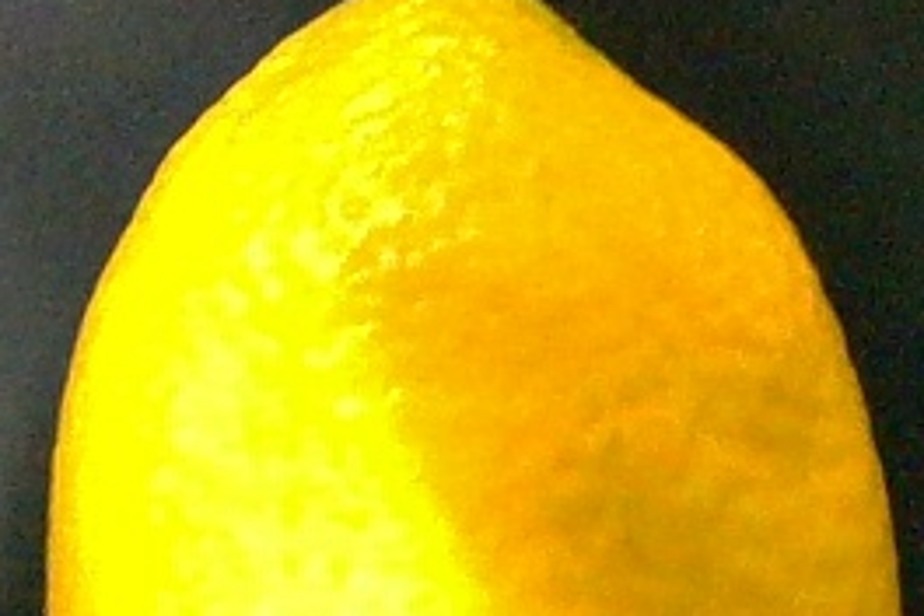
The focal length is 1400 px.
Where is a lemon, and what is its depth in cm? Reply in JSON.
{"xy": [477, 589], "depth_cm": 7.8}
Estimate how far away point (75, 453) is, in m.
0.093
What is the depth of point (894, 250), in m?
0.151
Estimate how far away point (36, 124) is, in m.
0.141
